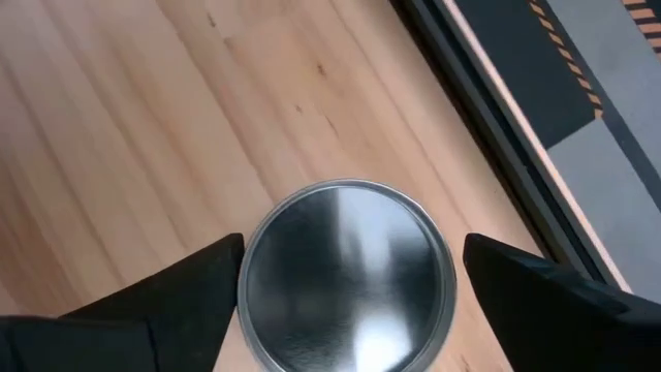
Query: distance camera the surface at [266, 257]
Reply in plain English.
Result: Seen from the camera, the surface at [266, 257] lies at a depth of 104 mm.
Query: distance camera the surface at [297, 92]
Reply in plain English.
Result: Seen from the camera, the surface at [297, 92] lies at a depth of 210 mm.
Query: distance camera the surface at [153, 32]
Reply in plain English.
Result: Seen from the camera, the surface at [153, 32] lies at a depth of 202 mm.
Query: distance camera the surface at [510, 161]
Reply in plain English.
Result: Seen from the camera, the surface at [510, 161] lies at a depth of 201 mm.
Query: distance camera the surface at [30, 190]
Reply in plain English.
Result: Seen from the camera, the surface at [30, 190] lies at a depth of 183 mm.
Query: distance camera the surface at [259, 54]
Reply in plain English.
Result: Seen from the camera, the surface at [259, 54] lies at a depth of 209 mm.
